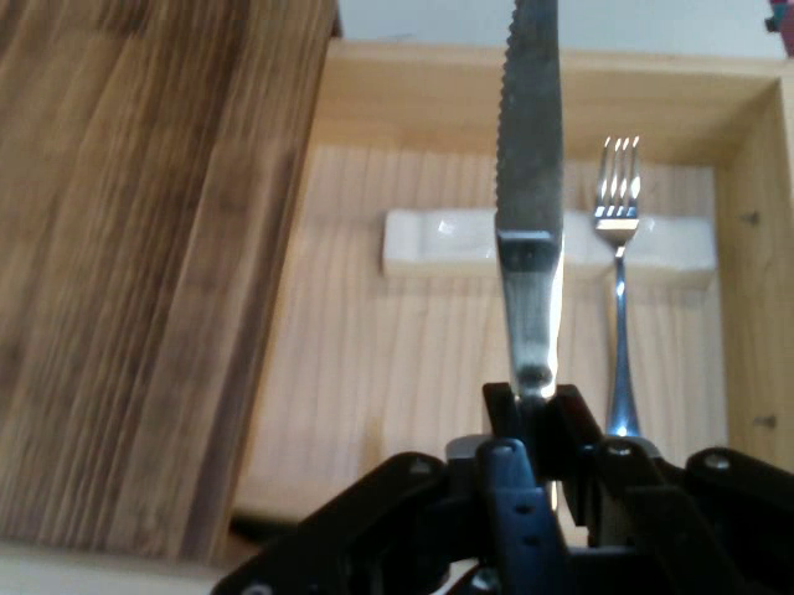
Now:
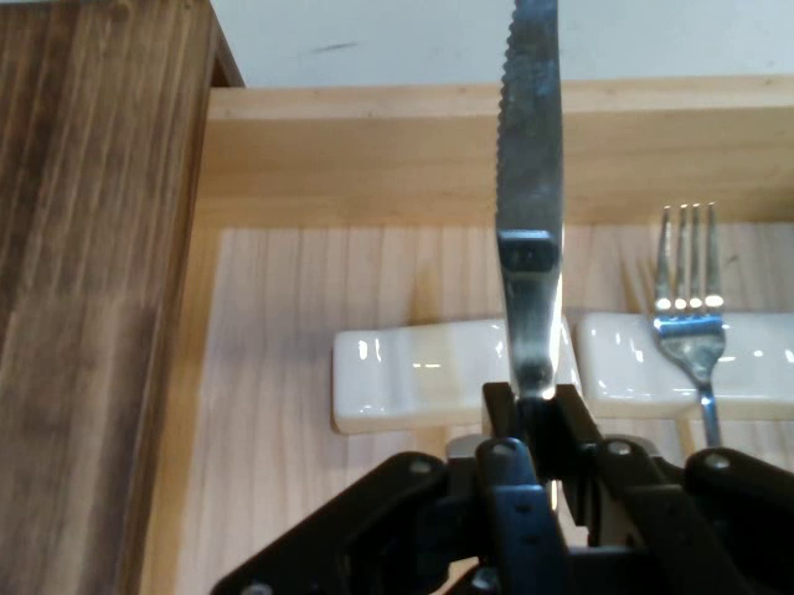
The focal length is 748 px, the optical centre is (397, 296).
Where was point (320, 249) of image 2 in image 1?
[380, 162]
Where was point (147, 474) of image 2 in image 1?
[287, 234]
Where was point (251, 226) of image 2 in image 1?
[335, 143]
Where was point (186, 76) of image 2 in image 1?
[318, 28]
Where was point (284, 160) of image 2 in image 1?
[367, 91]
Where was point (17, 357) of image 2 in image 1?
[218, 168]
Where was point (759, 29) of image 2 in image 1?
[699, 48]
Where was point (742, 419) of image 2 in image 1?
[643, 278]
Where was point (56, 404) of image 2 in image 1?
[239, 193]
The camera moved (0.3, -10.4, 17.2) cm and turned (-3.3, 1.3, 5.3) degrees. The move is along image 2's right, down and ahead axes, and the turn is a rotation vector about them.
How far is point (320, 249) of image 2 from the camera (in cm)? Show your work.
In image 1: (380, 162)
Lens distortion: small
Without the rotation = (380, 162) rotated by (3.3, -1.3, -5.3) degrees = (348, 120)
Parallax in y = 120 - 249 = -129 px
Pixels from centre = 120 - 296 = -176 px
Depth = (focal length * move down - pixels from centre * move ahead) / parallax = (748 * (-10.4) - (-176) * 17.2) / (-129) = (-7779.2 - (-3027.2)) / (-129) = -4752 / (-129) = 36.8 cm
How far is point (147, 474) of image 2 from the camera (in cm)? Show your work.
In image 1: (287, 234)
Lens distortion: small
Without the rotation = (287, 234) rotated by (3.3, -1.3, -5.3) degrees = (262, 201)
Parallax in y = 201 - 474 = -273 px
Pixels from centre = 201 - 296 = -95 px
Depth = (focal length * move down - pixels from centre * move ahead) / parallax = (748 * (-10.4) - (-95) * 17.2) / (-273) = (-7779.2 - (-1634)) / (-273) = -6145.2 / (-273) = 22.5 cm
